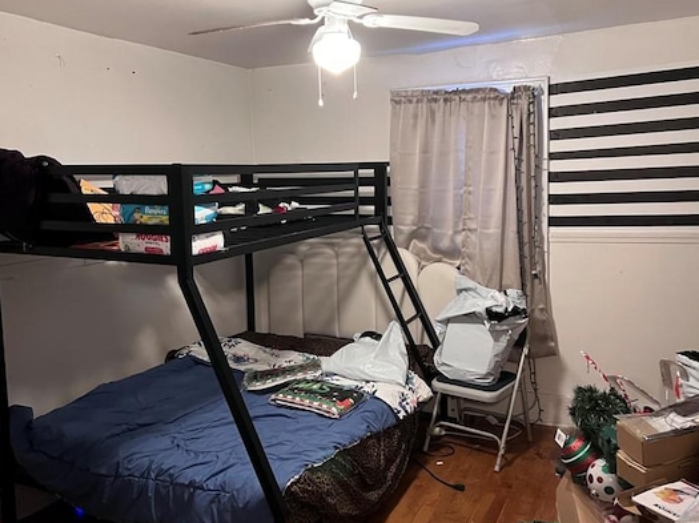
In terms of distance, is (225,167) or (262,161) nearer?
(225,167)

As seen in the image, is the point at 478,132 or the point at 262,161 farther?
the point at 262,161

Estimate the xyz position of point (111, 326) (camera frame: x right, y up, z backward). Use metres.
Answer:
(-1.28, -0.35, -3.32)

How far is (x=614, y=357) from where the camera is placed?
11.5 ft

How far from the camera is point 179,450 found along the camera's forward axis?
97.1 inches

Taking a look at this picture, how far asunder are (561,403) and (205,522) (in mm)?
2283

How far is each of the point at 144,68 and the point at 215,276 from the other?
1.34 m

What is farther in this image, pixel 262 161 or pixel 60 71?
pixel 262 161

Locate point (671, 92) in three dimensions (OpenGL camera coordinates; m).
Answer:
(1.63, 0.86, -3.21)

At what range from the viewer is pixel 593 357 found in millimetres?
3570

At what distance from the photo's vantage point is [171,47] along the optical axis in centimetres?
351

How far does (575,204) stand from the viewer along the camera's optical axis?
3.49m

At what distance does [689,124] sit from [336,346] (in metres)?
2.24

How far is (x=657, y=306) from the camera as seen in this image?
338 cm

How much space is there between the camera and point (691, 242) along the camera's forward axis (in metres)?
3.27

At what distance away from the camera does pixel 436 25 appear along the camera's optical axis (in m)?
2.24

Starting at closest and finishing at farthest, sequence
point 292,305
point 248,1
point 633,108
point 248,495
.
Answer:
point 248,495 < point 248,1 < point 633,108 < point 292,305

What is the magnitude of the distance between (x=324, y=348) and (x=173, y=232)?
1.81 m

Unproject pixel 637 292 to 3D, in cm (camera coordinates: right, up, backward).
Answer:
(155, -16, -341)

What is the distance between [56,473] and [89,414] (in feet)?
0.99

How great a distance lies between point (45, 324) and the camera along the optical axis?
2966 mm

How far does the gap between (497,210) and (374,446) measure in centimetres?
151

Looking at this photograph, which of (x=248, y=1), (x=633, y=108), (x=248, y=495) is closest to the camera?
(x=248, y=495)
